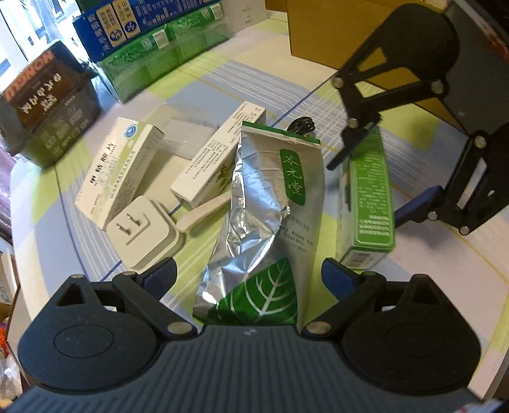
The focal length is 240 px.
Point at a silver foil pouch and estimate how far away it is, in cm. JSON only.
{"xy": [257, 274], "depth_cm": 14.6}
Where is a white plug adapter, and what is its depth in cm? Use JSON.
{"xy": [142, 231], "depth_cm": 19.2}
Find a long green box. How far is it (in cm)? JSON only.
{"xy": [366, 233], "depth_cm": 13.4}
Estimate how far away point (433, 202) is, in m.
0.125
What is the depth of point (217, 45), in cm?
40.6
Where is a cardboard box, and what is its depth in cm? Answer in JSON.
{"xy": [119, 166], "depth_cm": 21.6}
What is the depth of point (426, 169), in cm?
21.0
